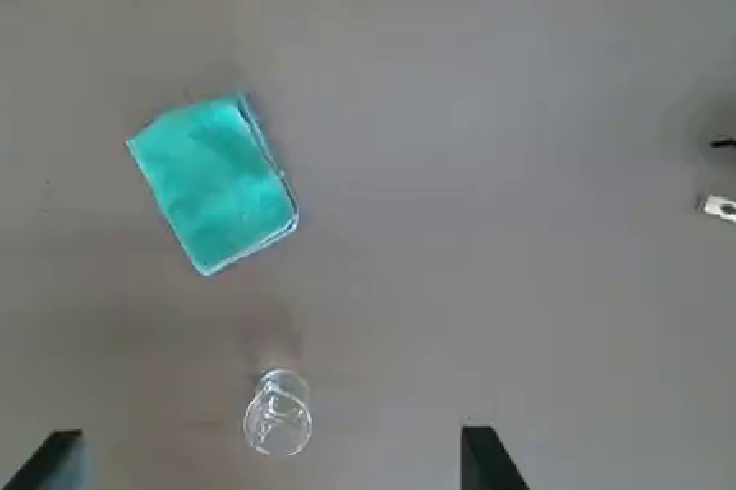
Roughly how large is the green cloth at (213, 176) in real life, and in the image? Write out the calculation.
Actual size ≈ 15.0 cm
Edge pixels: (179, 107), (252, 252)
Size in pixels = √((252 - 179)² + (252 - 107)²) = 162 px
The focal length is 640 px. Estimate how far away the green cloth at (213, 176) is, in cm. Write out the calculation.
Distance from the camera = focal length × actual size / size in pixels = 640 × 15.0 / 162 = 59.3 cm
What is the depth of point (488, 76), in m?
0.596
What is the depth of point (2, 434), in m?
0.630
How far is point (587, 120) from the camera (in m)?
0.599
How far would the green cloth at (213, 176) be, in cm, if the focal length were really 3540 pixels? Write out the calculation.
Distance from the camera = focal length × actual size / size in pixels = 3540 × 15.0 / 162 = 327.8 cm
